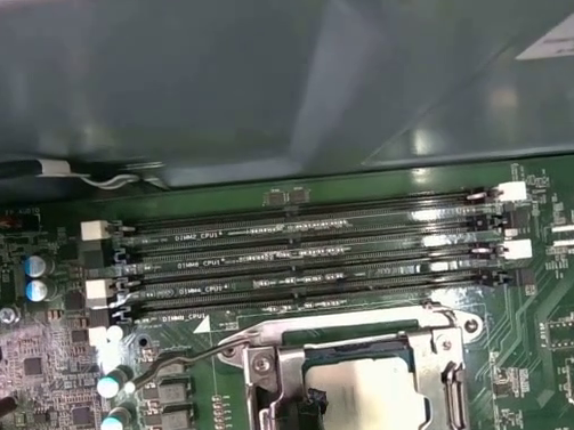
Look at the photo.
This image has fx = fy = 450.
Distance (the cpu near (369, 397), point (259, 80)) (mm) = 130
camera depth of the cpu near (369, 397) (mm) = 165
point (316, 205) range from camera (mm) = 176
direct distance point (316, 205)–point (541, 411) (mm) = 121
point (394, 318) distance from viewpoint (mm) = 174
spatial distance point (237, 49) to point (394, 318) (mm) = 133
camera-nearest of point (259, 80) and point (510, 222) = point (259, 80)
